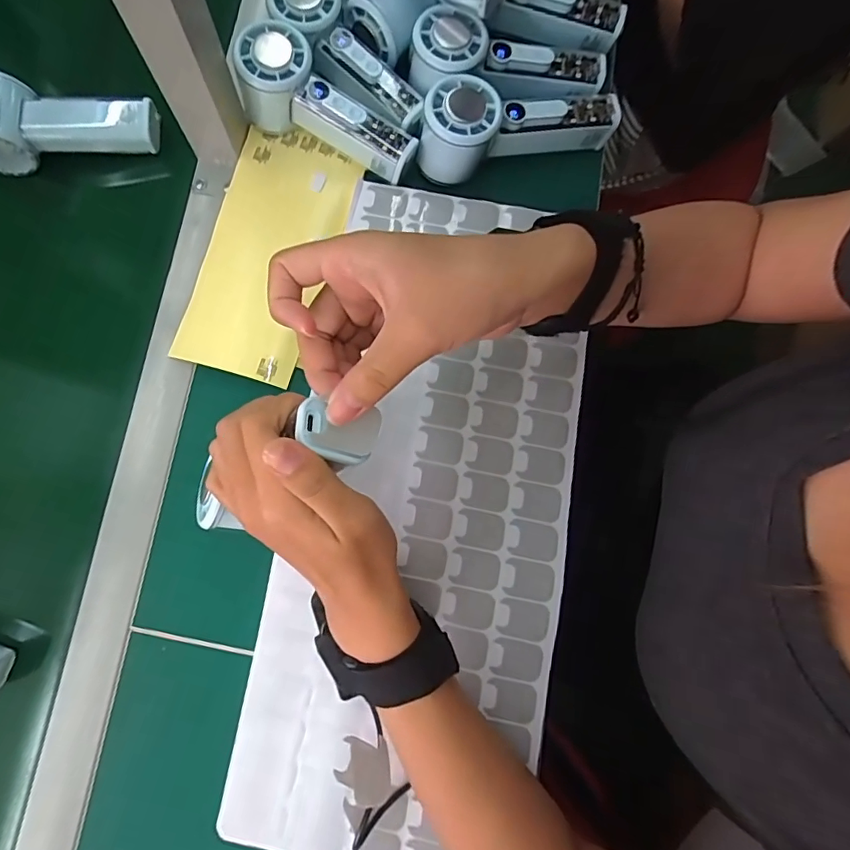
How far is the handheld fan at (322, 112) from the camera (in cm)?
39.9
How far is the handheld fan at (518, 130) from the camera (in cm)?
38.6
